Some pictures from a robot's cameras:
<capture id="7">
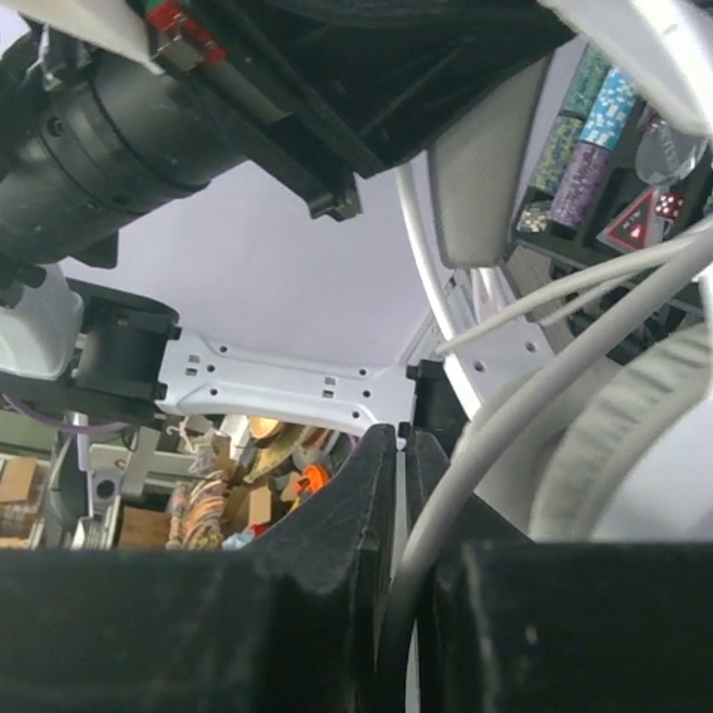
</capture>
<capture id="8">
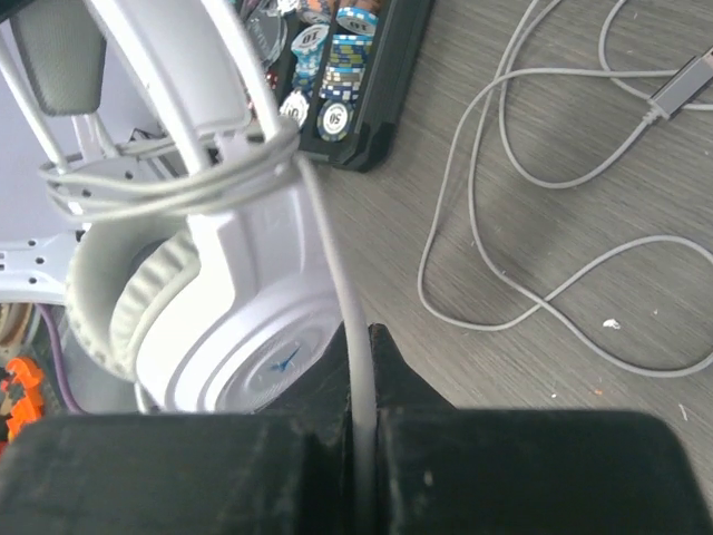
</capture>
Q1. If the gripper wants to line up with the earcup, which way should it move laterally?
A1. left

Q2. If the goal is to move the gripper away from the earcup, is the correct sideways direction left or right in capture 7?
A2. left

